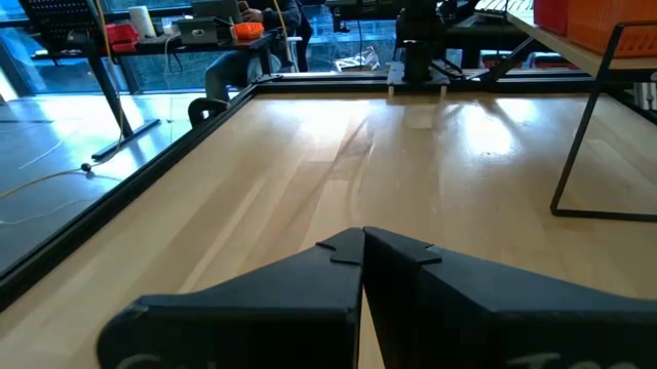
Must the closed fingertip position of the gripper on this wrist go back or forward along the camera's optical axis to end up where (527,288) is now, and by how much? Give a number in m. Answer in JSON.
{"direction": "back", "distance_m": 0.058}

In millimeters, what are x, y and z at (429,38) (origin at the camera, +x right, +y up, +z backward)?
(193, 298, -650)

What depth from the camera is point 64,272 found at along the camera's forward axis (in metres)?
0.326

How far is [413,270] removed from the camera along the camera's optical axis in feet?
0.216

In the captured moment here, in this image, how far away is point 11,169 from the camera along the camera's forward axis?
237.4 centimetres

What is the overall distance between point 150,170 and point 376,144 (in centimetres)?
33.4

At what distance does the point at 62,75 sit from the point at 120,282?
4.254 meters

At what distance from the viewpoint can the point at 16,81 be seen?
3.472 m

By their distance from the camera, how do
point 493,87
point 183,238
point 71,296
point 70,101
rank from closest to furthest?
point 71,296 < point 183,238 < point 493,87 < point 70,101

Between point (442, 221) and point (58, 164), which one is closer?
point (442, 221)

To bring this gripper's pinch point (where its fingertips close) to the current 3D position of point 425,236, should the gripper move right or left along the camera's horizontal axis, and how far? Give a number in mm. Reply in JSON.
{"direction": "right", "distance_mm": 84}

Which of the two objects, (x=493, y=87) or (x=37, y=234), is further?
(x=37, y=234)

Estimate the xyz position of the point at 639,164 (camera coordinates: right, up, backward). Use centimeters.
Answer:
(37.9, 3.1, -40.6)

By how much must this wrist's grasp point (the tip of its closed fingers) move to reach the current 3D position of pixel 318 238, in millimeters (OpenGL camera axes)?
(-23, -31, -232)

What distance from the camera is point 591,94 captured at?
0.956 feet

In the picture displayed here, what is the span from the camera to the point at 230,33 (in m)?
1.835

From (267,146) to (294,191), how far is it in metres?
0.153

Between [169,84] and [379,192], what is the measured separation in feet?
10.948

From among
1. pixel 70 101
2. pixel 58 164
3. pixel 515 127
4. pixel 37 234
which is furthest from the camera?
pixel 70 101

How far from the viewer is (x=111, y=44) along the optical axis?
6.339ft

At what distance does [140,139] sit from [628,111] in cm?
300.9

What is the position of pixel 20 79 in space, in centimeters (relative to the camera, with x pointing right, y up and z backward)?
(-328.0, 116.6, -347.2)

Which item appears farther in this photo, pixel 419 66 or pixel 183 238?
pixel 419 66

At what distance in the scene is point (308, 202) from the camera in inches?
15.63

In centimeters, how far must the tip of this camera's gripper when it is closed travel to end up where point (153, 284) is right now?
26.9

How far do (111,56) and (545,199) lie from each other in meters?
2.349

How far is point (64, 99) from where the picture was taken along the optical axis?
3762 millimetres
